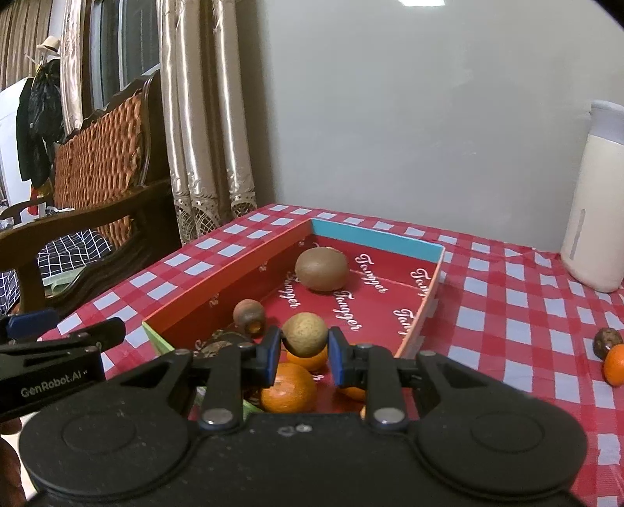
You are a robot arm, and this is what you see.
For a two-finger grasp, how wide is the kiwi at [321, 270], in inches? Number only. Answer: 2.3
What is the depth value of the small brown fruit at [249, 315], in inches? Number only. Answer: 9.6
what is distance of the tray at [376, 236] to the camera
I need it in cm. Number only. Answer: 31.6
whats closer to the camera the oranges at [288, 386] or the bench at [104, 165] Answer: oranges
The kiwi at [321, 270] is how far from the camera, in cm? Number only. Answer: 29.5
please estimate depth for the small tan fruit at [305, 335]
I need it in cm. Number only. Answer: 12.4
